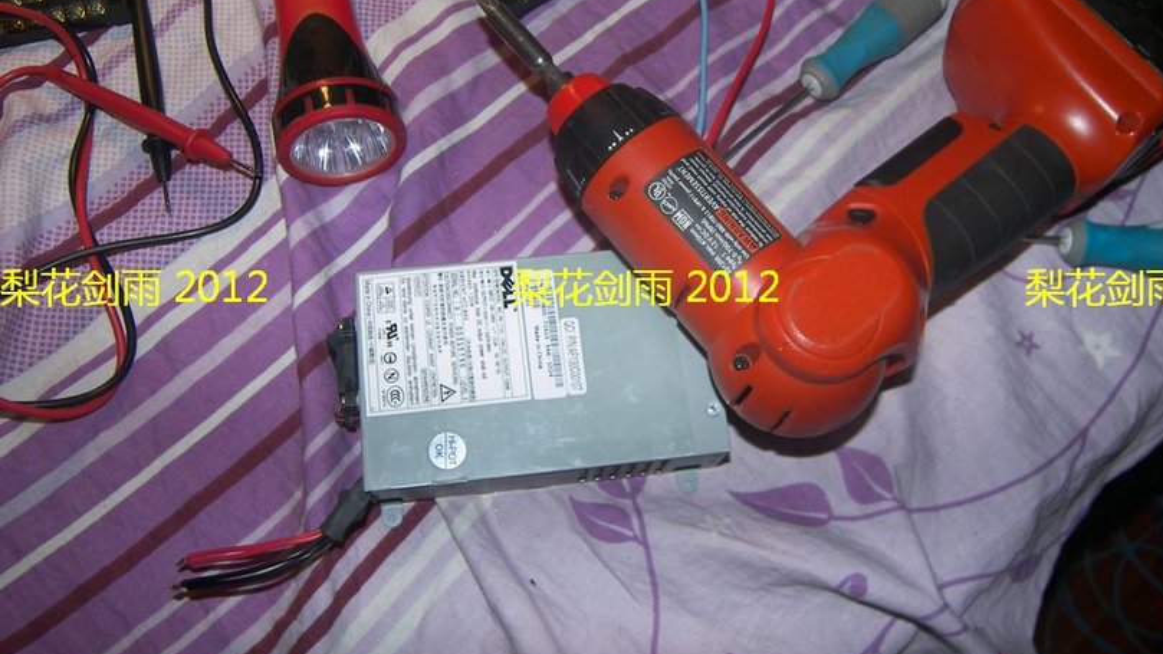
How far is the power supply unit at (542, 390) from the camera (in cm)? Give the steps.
Edges: (356, 395), (705, 362)
Physical size ≈ 14.8 cm
Apparent size = √((705 − 356)² + (395 − 362)²) = 351 px
Focal length ≈ 970 px
Distance from the camera = focal length × physical size / apparent size = 970 × 14.8 / 351 = 40.9 cm
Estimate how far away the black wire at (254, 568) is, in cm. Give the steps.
Edges: (174, 592), (336, 546)
Physical size ≈ 6.3 cm
Apparent size = √((336 − 174)² + (592 − 546)²) = 168 px
Distance from the camera = focal length × physical size / apparent size = 970 × 6.3 / 168 = 36.4 cm
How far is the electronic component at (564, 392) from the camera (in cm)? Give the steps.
Edges: (357, 392), (706, 361)
Physical size ≈ 14.8 cm
Apparent size = √((706 − 357)² + (392 − 361)²) = 350 px
Distance from the camera = focal length × physical size / apparent size = 970 × 14.8 / 350 = 41.0 cm
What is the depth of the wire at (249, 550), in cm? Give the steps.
Edges: (178, 564), (317, 540)
Physical size ≈ 5.3 cm
Apparent size = √((317 − 178)² + (564 − 540)²) = 141 px
Distance from the camera = focal length × physical size / apparent size = 970 × 5.3 / 141 = 36.5 cm
